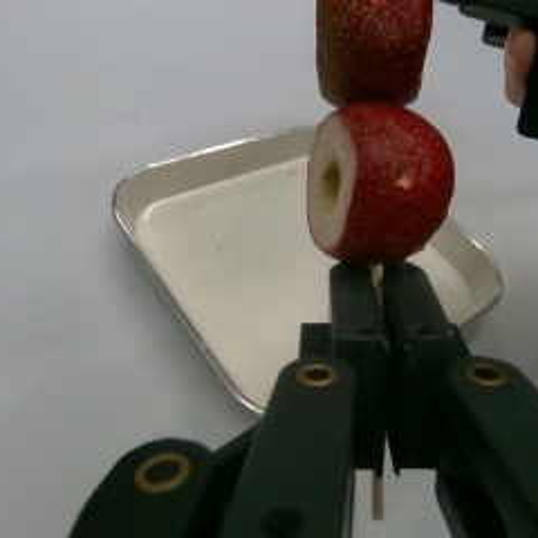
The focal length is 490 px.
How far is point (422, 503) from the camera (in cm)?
18.0
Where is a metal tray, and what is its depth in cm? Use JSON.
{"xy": [209, 207], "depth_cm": 25.0}
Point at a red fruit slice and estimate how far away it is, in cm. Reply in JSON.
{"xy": [379, 169], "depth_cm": 8.7}
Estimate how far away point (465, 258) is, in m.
0.257
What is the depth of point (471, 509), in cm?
6.7
